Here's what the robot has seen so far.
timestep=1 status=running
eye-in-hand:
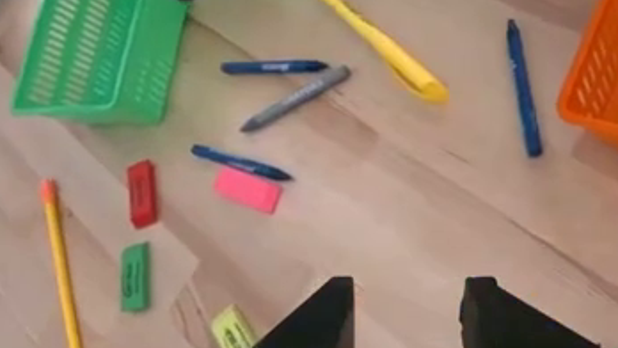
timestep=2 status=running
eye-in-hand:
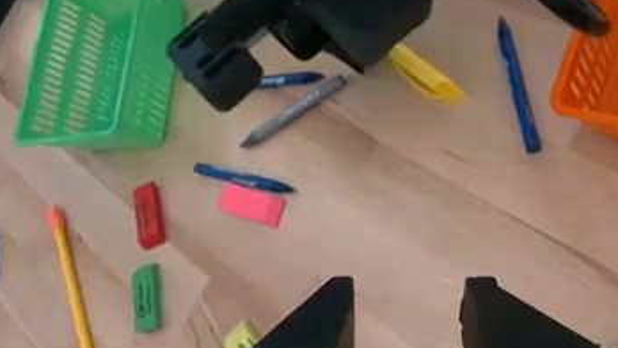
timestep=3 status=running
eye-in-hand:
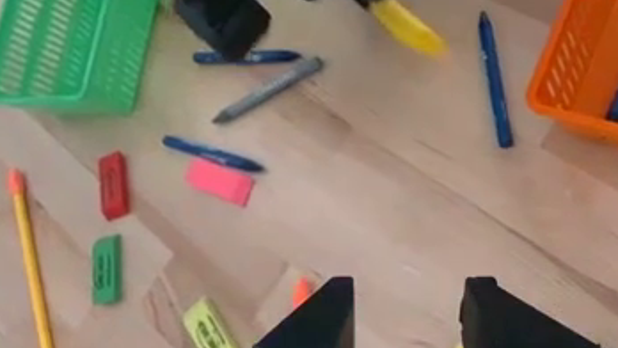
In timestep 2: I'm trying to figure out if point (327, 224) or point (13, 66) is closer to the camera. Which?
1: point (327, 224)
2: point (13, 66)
1: point (327, 224)

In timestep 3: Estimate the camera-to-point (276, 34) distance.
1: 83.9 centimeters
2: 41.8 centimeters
2: 41.8 centimeters

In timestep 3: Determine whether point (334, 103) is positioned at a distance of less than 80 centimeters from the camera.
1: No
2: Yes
2: Yes

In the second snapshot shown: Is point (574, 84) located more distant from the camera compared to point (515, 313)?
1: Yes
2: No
1: Yes

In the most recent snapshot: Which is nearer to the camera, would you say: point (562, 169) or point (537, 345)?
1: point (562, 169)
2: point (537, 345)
2: point (537, 345)

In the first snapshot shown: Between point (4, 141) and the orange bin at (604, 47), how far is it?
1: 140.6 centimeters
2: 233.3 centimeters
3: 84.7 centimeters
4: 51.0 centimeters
4: 51.0 centimeters

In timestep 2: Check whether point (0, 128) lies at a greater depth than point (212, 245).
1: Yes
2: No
1: Yes

